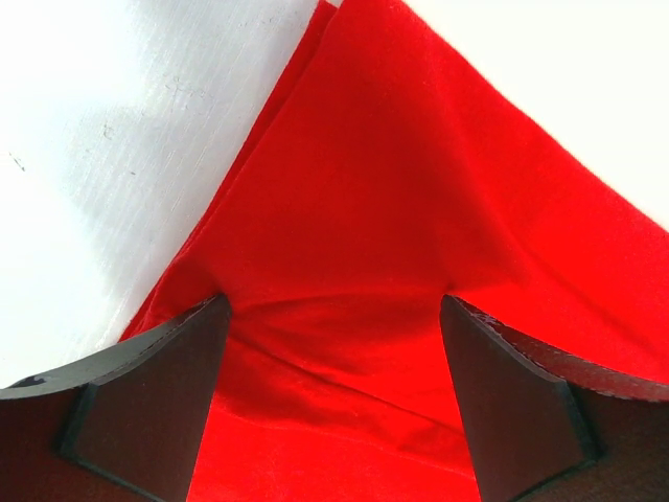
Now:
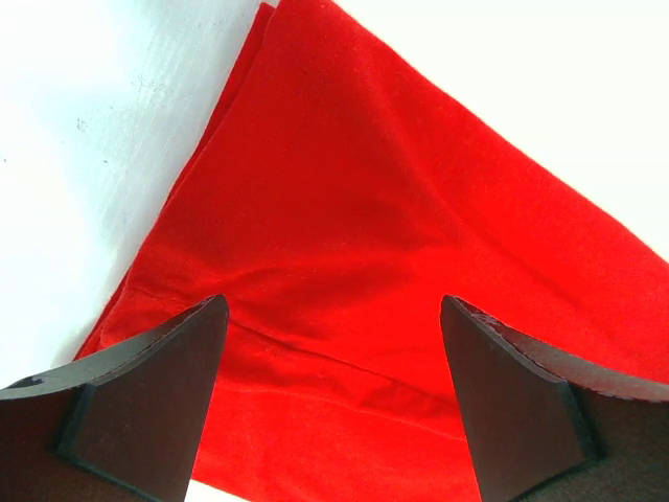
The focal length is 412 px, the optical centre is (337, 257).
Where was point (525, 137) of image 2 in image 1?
[607, 164]
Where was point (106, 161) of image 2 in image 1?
[133, 173]
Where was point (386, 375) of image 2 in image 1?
[426, 417]
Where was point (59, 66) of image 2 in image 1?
[86, 65]
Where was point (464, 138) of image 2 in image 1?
[539, 163]
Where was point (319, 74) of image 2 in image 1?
[380, 85]
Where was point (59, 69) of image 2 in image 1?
[86, 69]
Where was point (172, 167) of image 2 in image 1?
[207, 183]
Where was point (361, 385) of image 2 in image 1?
[397, 426]
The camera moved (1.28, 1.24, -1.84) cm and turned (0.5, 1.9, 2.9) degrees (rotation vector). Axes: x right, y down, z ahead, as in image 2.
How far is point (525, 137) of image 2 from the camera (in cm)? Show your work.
Same point in image 1: (607, 164)
Lens distortion: small
Without the rotation = (607, 164) rotated by (-0.5, -1.9, -2.9) degrees = (583, 157)
Disparity in x = 583 − 525 = 58 px
Pixels from centre = 583 − 337 = 246 px
Depth = (focal length × move right − pixels from centre × move ahead) ÷ disparity = (412 × 1.28 − 246 × (-1.84)) ÷ 58 = (527.36 − (-452.64)) ÷ 58 = 980 ÷ 58 = 16.9 cm
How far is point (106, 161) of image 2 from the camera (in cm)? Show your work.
Same point in image 1: (133, 173)
Lens distortion: small
Without the rotation = (133, 173) rotated by (-0.5, -1.9, -2.9) degrees = (112, 186)
Disparity in y = 186 − 161 = 25 px
Pixels from centre = 186 − 257 = -71 px
Depth = (focal length × move down − pixels from centre × move ahead) ÷ disparity = (412 × 1.24 − (-71) × (-1.84)) ÷ 25 = (510.88 − 130.64) ÷ 25 = 380.24 ÷ 25 = 15.2 cm
